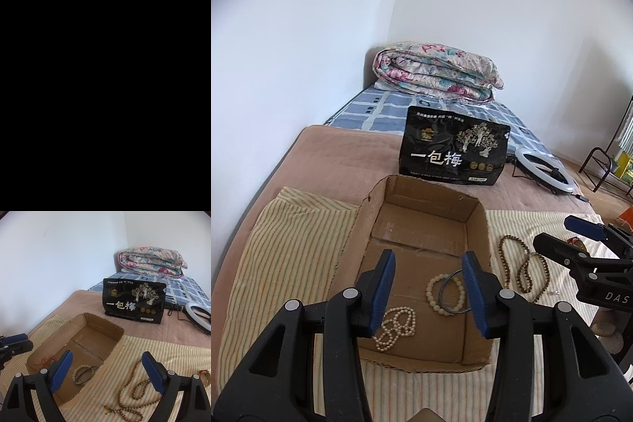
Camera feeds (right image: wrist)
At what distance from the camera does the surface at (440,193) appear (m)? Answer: 0.328 metres
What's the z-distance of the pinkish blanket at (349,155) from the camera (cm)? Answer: 43.8 centimetres
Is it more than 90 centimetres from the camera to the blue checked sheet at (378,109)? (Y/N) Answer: N
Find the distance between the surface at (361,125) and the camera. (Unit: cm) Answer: 59.7 centimetres
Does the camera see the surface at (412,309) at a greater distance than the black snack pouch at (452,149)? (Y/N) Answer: N
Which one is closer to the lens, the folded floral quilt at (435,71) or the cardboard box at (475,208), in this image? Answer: the cardboard box
